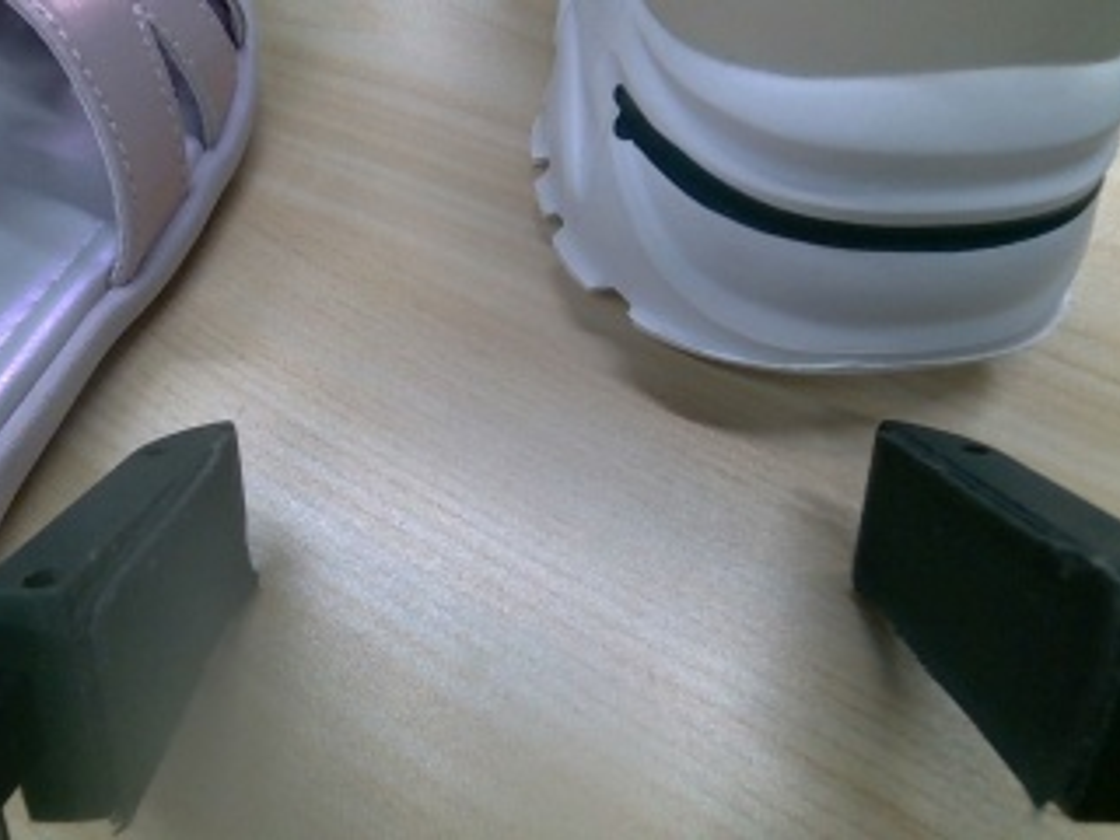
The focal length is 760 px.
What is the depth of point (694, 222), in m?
0.10
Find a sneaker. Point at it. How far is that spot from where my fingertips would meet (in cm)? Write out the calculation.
Where the fingertips would meet: pixel (545, 463), depth ≈ 11.2 cm
Sneaker: pixel (834, 194), depth ≈ 8.8 cm
Forward = object depth - fingertip depth = 8.8 - 11.2 = -2.4 cm
Right of the fingertips ≈ 3.2 cm
Down from the fingertips ≈ -3.3 cm
Straight-line distance = sqrt(forward^2 + right^2 + down^2) = sqrt((-2.4)^2 + 3.2^2 + (-3.3)^2) = 5.2 cm
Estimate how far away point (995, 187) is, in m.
0.09
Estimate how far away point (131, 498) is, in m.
0.07
